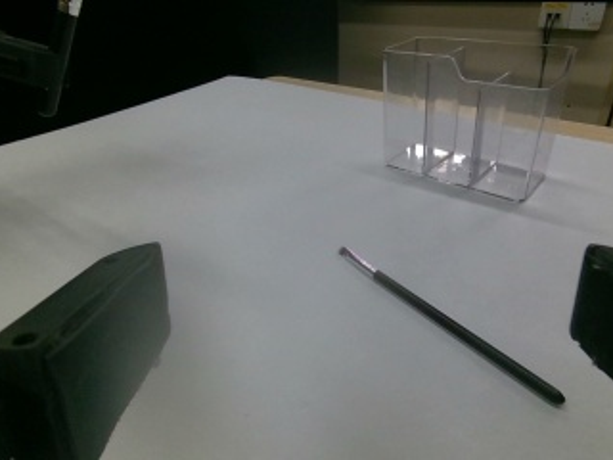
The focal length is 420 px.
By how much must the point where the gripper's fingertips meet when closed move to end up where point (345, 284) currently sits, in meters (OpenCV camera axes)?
(0.008, 0.027, 0.139)

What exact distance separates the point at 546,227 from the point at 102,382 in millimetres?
286

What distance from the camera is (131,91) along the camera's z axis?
3.081ft

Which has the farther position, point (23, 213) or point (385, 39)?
point (385, 39)

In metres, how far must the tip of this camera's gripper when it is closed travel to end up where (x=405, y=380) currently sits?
0.106

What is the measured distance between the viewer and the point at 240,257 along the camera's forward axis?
285mm

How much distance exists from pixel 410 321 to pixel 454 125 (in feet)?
0.537

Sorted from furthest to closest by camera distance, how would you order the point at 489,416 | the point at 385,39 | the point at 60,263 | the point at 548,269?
the point at 385,39 → the point at 60,263 → the point at 548,269 → the point at 489,416

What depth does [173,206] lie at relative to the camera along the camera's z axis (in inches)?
13.97

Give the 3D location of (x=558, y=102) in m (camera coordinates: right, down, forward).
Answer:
(0.176, -0.089, 0.278)

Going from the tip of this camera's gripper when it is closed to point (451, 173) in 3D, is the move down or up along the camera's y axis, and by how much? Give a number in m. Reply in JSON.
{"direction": "up", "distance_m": 0.052}

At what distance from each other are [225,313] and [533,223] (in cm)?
21.3

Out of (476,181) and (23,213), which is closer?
(476,181)

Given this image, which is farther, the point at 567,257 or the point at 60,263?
the point at 60,263

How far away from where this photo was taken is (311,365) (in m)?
0.205

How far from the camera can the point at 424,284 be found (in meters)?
0.242

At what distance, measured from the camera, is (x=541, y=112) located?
260 millimetres

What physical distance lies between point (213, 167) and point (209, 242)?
128 mm

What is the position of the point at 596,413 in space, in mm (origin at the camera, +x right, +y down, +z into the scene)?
(121, 77, 166)

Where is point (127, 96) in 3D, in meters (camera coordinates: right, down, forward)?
(-0.391, -0.293, 0.935)

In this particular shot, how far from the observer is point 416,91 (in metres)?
0.317

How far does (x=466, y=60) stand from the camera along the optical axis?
33.0 cm

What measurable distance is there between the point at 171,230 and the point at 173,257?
3.6 centimetres

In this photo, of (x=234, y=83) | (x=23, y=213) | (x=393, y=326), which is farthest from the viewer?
(x=234, y=83)

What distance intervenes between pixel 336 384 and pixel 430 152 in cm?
21.2

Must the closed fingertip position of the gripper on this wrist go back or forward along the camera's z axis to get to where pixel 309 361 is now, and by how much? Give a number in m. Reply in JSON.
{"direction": "forward", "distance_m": 0.096}

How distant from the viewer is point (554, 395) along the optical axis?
0.561 feet
